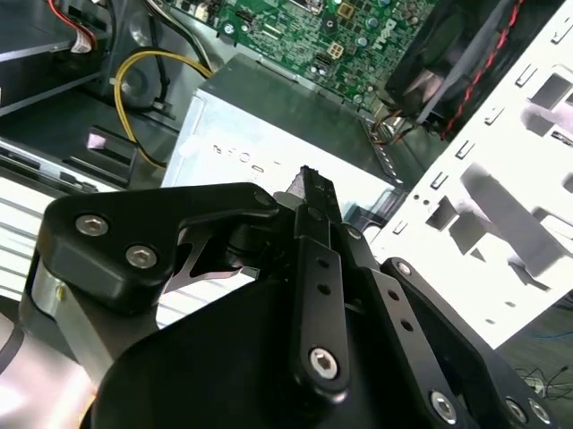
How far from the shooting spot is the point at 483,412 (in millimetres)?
80

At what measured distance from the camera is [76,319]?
7.3 centimetres

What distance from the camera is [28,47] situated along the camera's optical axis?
0.225m

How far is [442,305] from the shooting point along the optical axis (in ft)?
0.357

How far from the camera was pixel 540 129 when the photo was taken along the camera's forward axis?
0.337 metres

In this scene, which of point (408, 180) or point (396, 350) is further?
point (408, 180)

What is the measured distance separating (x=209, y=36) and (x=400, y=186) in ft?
0.729

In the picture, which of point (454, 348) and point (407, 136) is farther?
point (407, 136)

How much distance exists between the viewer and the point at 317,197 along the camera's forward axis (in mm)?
143

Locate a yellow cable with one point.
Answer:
(117, 98)

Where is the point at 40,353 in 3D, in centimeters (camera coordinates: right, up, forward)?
(-28.3, -16.4, 40.5)

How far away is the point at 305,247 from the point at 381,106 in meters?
0.249

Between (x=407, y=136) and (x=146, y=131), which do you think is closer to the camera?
(x=407, y=136)

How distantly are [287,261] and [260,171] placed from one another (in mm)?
127

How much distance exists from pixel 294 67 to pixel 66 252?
293mm

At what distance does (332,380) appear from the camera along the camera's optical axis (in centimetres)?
6.3

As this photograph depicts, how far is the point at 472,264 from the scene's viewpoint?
0.451m

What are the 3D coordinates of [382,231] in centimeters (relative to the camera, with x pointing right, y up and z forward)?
(6.2, -1.2, 22.6)
